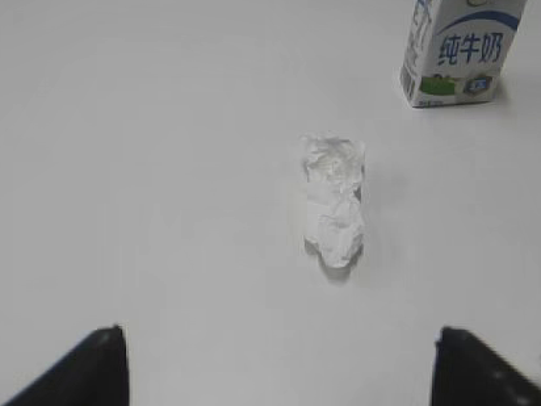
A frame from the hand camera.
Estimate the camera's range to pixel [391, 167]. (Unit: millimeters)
Looking through the camera, pixel [391, 167] is about 458 millimeters away.
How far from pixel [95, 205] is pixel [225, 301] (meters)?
A string stretched from pixel [225, 301] to pixel [95, 205] would measure 0.114 meters.
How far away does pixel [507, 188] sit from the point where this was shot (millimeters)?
The camera sees pixel [507, 188] at a depth of 449 millimeters.
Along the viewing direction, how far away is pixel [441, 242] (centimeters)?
Pixel [441, 242] lies at roughly 41.8 centimeters from the camera.
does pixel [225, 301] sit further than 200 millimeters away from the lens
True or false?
True.
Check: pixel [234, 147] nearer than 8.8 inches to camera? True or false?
False.
